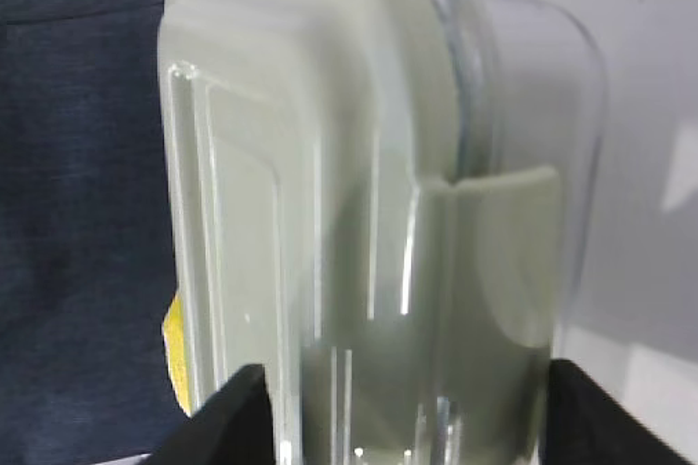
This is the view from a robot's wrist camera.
pointing at the lunch box seen at <378, 307>: required horizontal and vertical move
Answer:
0.1in left; 1.0in up
What depth does the camera see the lunch box seen at <378, 307> at?
Answer:
3.9in
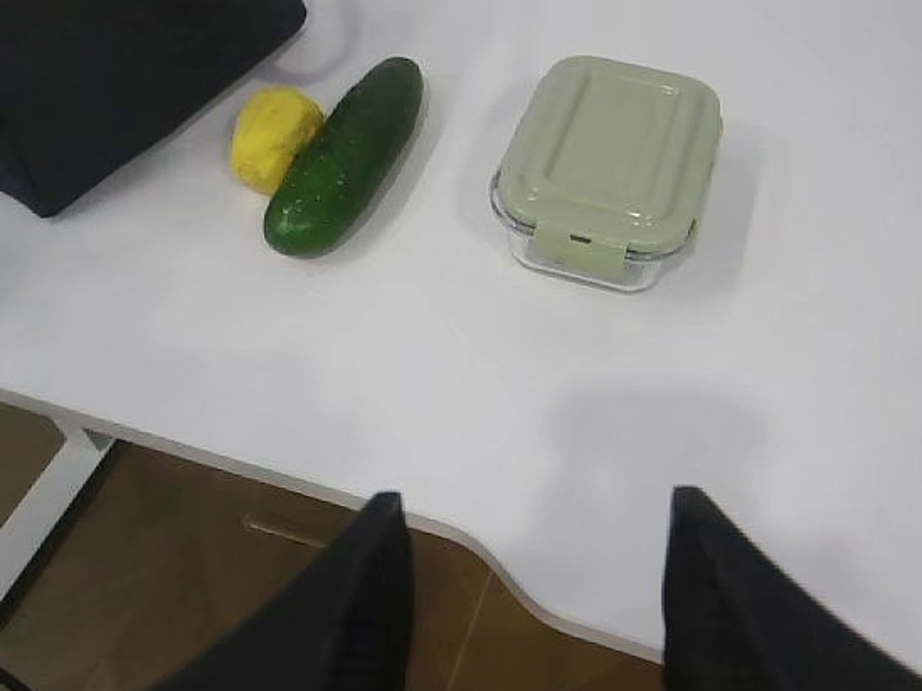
pointing at the lemon seen at <275, 138>: required horizontal and vertical move
Answer:
5.3in left; 0.1in up
What depth does the camera see the cucumber seen at <344, 155> at?
Answer:
17.8in
